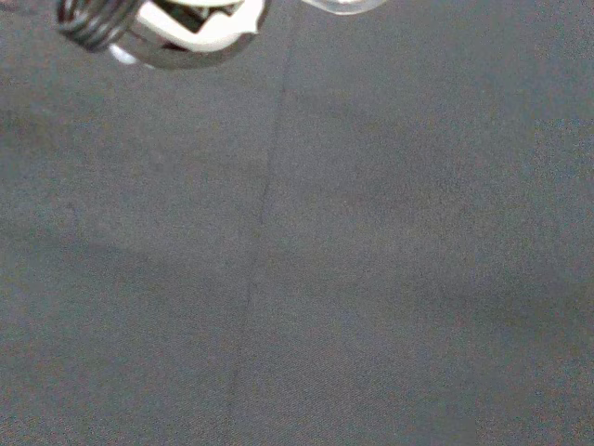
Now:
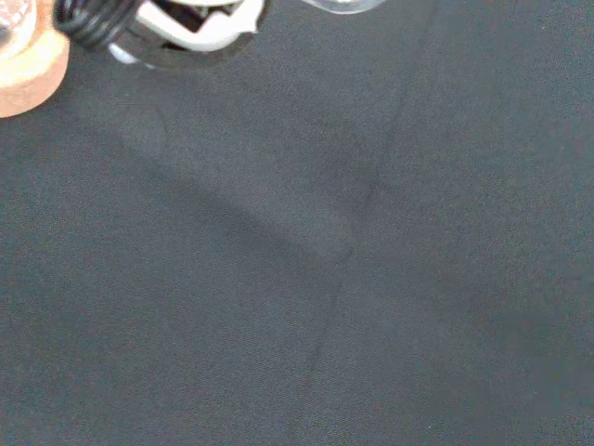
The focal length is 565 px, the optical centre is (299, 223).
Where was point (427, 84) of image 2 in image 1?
[309, 64]
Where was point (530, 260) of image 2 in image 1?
[474, 216]
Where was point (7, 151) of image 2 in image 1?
out of view
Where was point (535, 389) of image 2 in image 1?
[516, 358]
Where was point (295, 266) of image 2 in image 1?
[188, 291]
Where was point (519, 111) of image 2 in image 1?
[422, 66]
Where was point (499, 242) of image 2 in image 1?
[432, 205]
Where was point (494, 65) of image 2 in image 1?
[382, 28]
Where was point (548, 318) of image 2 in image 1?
[511, 274]
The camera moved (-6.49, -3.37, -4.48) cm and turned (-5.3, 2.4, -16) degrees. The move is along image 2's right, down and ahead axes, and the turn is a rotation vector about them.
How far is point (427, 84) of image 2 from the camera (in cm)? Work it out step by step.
In image 1: (309, 64)
Lens distortion: small
Corrected for the turn = (309, 64) rotated by (5.3, -2.4, 16) degrees = (338, 13)
Disparity in x = 338 - 427 = -89 px
Pixels from centre = 338 - 299 = 39 px
Depth = (focal length * move right - pixels from centre * move ahead) / disparity = (565 * (-6.49) - 39 * (-4.48)) / (-89) = (-3666.85 - (-174.72)) / (-89) = -3492.13 / (-89) = 39.2 cm
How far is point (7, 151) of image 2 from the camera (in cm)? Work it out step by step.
In image 1: out of view, so can't triangulate
Estimated depth ≈ 26.9 cm
